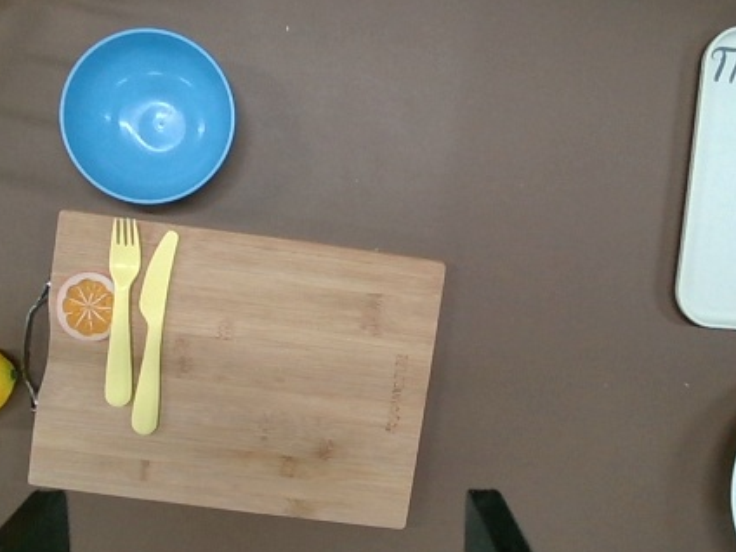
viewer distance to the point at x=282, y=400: 0.579 m.
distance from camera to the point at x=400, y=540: 0.617 m.
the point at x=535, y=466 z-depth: 0.627 m.
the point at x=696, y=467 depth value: 0.648 m.
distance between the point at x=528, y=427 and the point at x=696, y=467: 0.165 m.
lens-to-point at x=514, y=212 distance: 0.602 m.
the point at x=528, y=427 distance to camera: 0.622 m.
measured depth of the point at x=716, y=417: 0.646 m.
